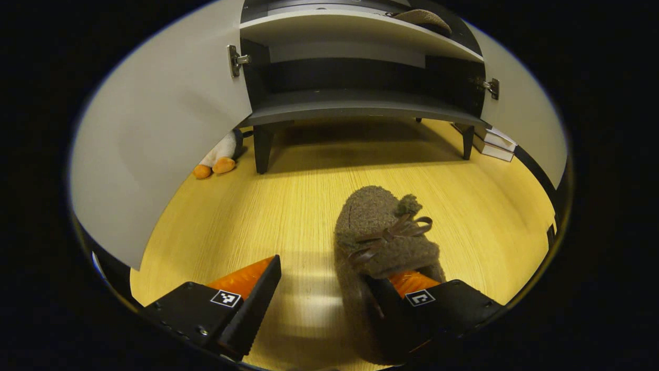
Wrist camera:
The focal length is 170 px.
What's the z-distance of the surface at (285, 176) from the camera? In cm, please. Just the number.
29.3

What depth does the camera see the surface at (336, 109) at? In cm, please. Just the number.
20.4

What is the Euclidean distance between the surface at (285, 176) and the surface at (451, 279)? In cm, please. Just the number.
31.2

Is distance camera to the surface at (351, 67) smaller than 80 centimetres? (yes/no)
Yes

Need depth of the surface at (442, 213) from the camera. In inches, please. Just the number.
8.1

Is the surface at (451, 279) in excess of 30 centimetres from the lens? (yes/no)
No

